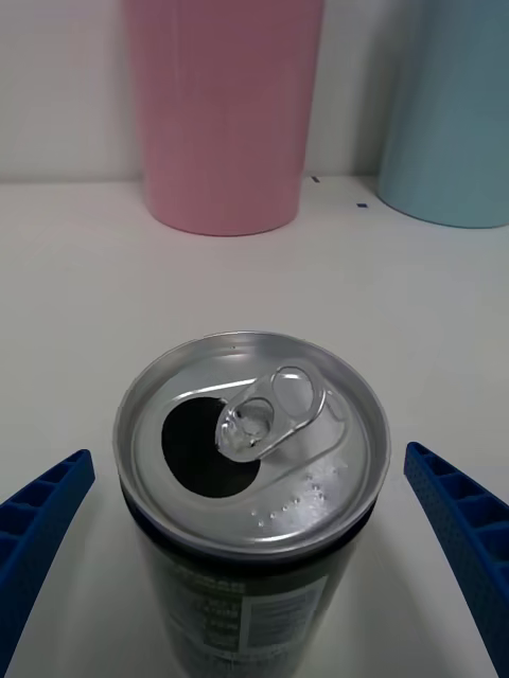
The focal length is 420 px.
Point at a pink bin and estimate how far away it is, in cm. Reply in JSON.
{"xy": [223, 113], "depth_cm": 30.8}
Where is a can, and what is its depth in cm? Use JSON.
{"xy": [267, 537], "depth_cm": 6.8}
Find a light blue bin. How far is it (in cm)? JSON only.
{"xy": [448, 144], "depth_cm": 36.9}
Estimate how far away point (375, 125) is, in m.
0.48
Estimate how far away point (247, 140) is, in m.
0.32
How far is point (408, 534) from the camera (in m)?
0.16
